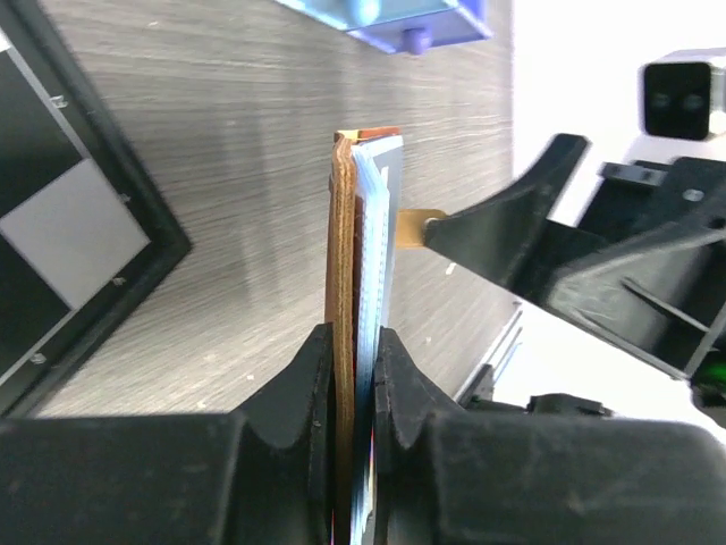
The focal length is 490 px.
does the spot at pixel [212, 179] sit further than 400 millimeters away from the lens
a: No
b: Yes
Answer: a
Along the viewing direction, how far away is the spot at pixel [515, 56]?
a: 279 millimeters
b: 447 millimeters
c: 714 millimeters
Answer: c
Is the spot at pixel [153, 40] more distant from the camera than 130 millimeters?
a: Yes
b: No
Answer: a
Need to know how much deeper the spot at pixel [535, 212] is than the spot at pixel [16, 201].
a: 91 millimeters
b: 143 millimeters
Answer: b
The spot at pixel [629, 256] vs the spot at pixel [39, 66], which is nearer the lens?
a: the spot at pixel [39, 66]
b: the spot at pixel [629, 256]
Answer: a
Roughly how far is the spot at pixel [16, 201] from the spot at pixel [39, 66] in the actual scene?
a: 25 millimeters
b: 41 millimeters
Answer: b
Estimate how far the spot at pixel [515, 56] lies from the spot at pixel [212, 179] in the physical scene.
a: 974 millimeters
b: 627 millimeters
Answer: b
